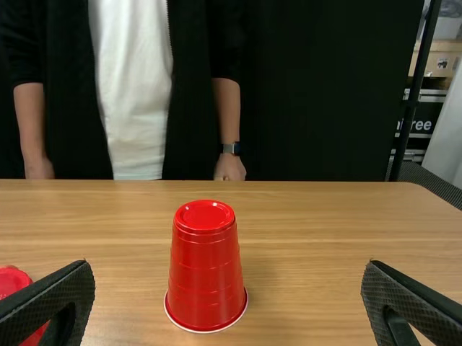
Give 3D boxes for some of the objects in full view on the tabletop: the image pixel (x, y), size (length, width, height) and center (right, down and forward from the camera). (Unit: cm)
- red plastic cup: [206, 293]; [7.2, 7.1, 11.4]; [-2.6, 10.2, 29.3] cm

